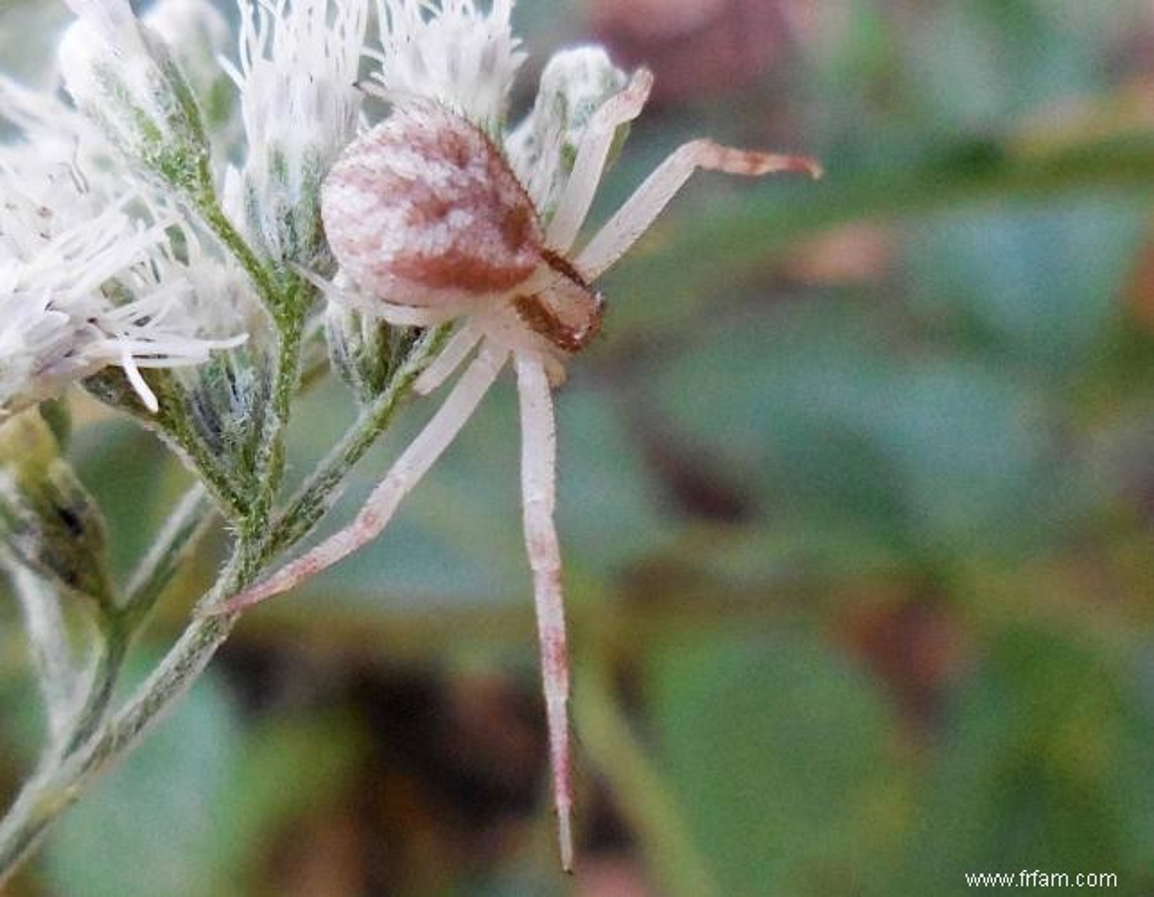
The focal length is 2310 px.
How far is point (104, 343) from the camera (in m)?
0.04
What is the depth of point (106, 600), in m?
0.05
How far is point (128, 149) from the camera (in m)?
0.05
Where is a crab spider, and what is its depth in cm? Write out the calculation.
Location: (501, 302)
Edges: (496, 146), (566, 867)
Span in the image = sqrt((566 - 496)^2 + (867 - 146)^2) = 724 px
Real span ≈ 1.5 cm
Distance = focal length * real span / span in the image = 2310 * 1.5 / 724 = 4.8 cm
